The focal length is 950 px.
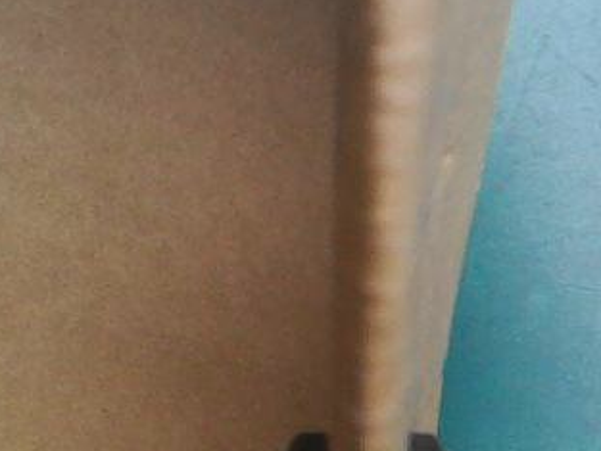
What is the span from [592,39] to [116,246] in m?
0.178

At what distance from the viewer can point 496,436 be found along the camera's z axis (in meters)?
0.298

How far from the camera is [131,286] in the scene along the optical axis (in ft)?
0.605

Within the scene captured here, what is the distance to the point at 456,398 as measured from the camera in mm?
301

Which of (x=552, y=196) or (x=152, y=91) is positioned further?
(x=552, y=196)

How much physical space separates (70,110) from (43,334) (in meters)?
0.047

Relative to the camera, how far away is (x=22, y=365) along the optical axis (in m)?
0.195

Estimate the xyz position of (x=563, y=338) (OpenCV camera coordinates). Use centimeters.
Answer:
(8.3, 3.6, 29.5)

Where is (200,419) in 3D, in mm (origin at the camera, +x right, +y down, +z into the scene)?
(-20, 39, 190)

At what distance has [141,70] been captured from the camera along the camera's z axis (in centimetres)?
17.1

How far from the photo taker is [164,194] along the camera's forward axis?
0.178 meters

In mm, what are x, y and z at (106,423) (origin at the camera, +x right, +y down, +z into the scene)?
(-39, 40, 195)

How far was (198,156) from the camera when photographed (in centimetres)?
17.5

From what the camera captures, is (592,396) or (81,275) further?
(592,396)

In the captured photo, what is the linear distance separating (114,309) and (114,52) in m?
0.050

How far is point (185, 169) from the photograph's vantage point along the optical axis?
0.176 metres

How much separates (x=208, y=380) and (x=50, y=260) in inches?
1.51

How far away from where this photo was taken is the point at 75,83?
0.173 m

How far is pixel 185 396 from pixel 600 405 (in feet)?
0.516
